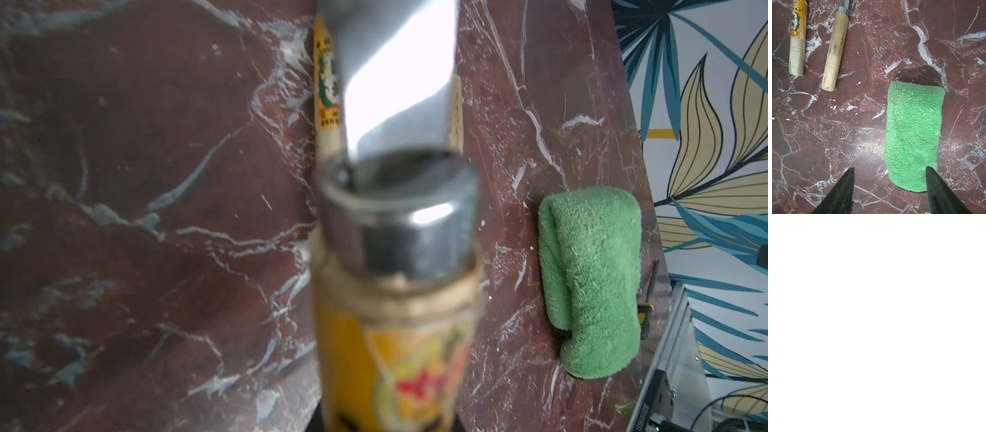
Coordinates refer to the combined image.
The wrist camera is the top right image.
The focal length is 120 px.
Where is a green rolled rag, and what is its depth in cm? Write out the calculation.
Position in the image: (914, 133)
Opposite edges: (907, 190), (917, 84)
Size in pixels = √((917 - 907)² + (190 - 84)²) = 106 px
Real size ≈ 15.9 cm
Distance = focal length · real size / size in pixels = 120 · 15.9 / 106 = 18.0 cm
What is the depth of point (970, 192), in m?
0.221
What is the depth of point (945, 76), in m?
0.196
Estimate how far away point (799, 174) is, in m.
0.327
